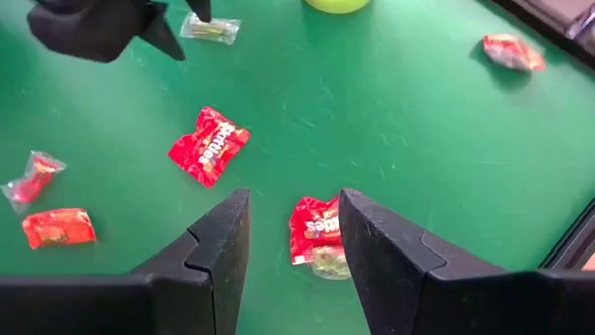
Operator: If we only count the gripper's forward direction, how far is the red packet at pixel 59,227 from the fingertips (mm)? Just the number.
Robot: 204
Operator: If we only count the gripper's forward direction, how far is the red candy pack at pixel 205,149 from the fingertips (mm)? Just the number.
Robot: 259
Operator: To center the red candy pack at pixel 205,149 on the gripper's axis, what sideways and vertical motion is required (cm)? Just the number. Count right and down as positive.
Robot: [-8.6, 7.5]
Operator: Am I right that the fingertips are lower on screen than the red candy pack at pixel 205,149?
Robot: yes
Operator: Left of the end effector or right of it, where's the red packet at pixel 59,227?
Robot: left
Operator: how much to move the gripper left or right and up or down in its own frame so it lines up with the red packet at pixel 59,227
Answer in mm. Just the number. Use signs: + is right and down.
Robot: [-240, 146]
